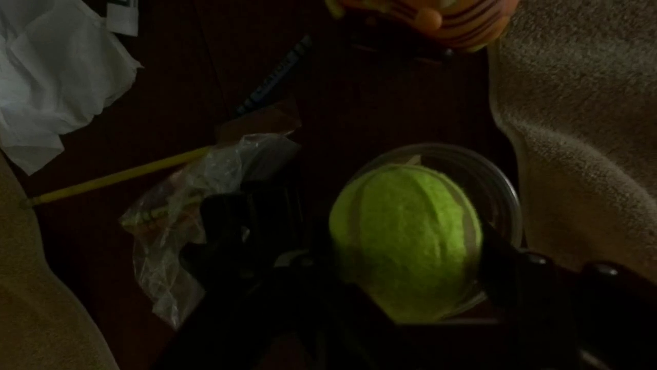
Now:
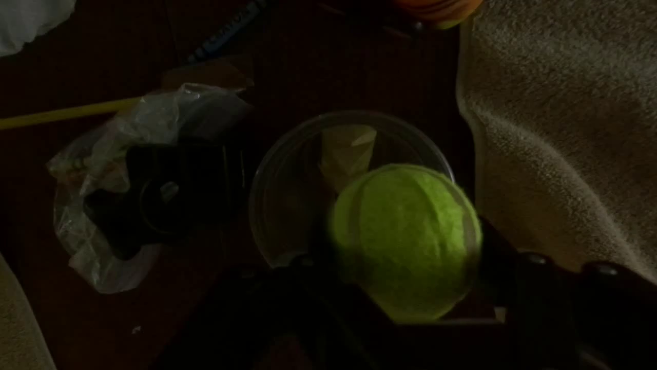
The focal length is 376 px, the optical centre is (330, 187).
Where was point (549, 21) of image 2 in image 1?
[573, 29]
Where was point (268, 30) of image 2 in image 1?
[308, 74]
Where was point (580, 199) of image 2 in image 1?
[628, 195]
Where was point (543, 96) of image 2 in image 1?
[577, 100]
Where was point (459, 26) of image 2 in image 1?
[486, 47]
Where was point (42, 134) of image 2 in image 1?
[113, 194]
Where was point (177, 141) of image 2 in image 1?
[240, 187]
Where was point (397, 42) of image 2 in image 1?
[428, 69]
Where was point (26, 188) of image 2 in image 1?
[102, 244]
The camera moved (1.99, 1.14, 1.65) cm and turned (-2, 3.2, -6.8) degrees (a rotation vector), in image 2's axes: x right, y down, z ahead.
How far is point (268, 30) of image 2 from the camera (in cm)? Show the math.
Same point in image 1: (308, 74)
Lens distortion: small
Without the rotation = (308, 74) rotated by (2, -3.2, 6.8) degrees = (301, 56)
Disparity in x = 301 - 268 = 33 px
Pixels from centre = 301 - 330 = -29 px
Depth = (focal length * move right - pixels from centre * move ahead) / disparity = (376 * 1.99 - (-29) * 1.65) / 33 = (748.24 - (-47.85)) / 33 = 796.09 / 33 = 24.1 cm
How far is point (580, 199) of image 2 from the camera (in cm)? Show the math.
Same point in image 1: (628, 195)
Lens distortion: small
Without the rotation = (628, 195) rotated by (2, -3.2, 6.8) degrees = (593, 214)
Disparity in y = 214 - 199 = 15 px
Pixels from centre = 214 - 187 = 27 px
Depth = (focal length * move down - pixels from centre * move ahead) / disparity = (376 * 1.14 - 27 * 1.65) / 15 = (428.64 - 44.55) / 15 = 384.09 / 15 = 25.6 cm
